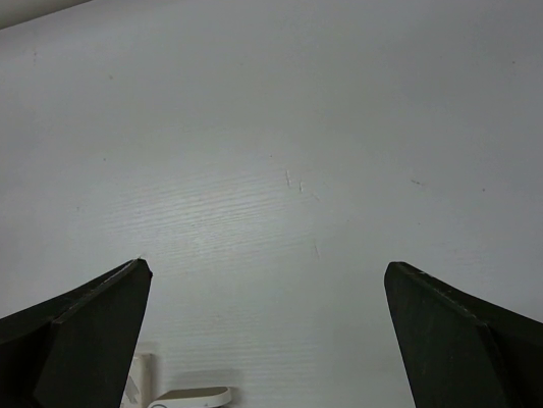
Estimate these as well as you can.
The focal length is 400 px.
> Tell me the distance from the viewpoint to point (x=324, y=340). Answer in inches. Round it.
approx. 12 inches
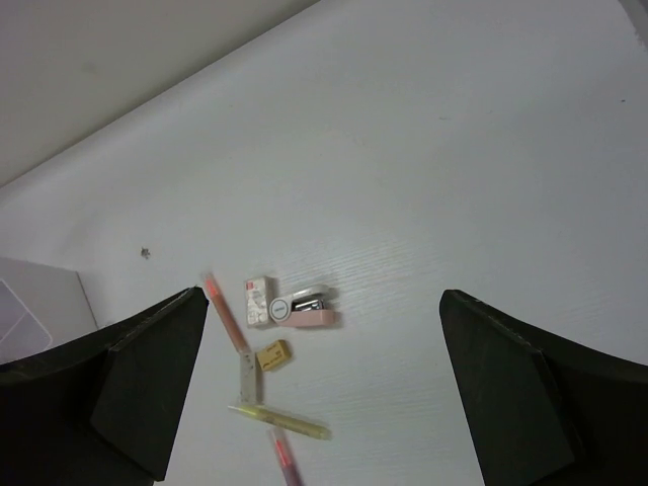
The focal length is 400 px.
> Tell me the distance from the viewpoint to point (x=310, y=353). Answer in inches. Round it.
approx. 17 inches
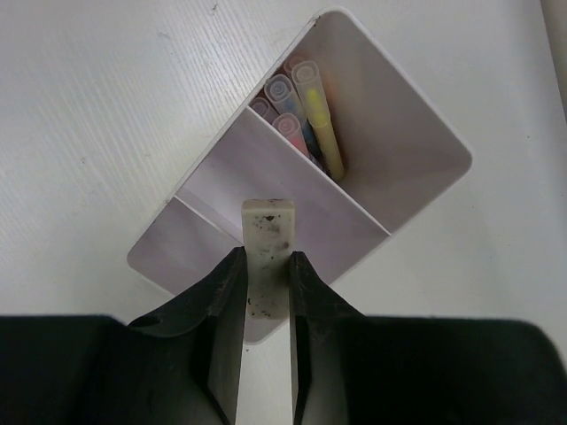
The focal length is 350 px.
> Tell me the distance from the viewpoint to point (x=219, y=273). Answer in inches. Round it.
approx. 4 inches
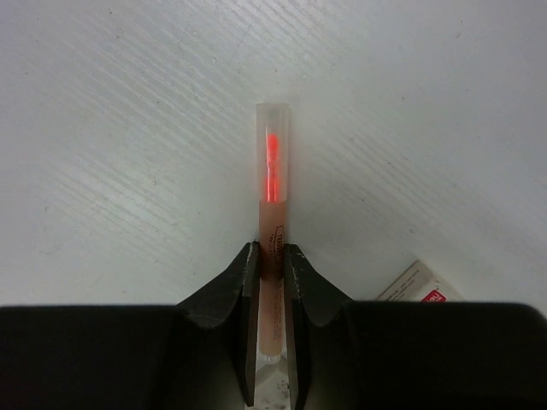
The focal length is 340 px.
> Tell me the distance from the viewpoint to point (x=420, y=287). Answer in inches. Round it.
approx. 5 inches
